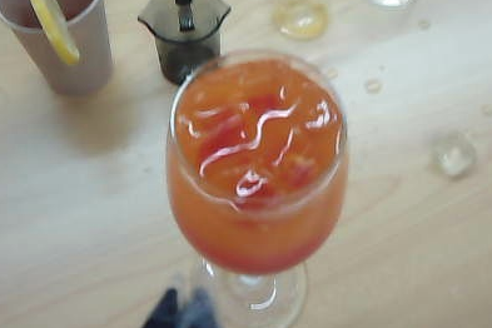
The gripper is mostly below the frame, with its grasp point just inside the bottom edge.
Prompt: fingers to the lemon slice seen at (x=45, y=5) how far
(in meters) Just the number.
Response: 0.283

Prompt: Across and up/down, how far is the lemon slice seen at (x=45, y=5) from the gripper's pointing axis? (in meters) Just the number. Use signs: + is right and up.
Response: -0.109, -0.045

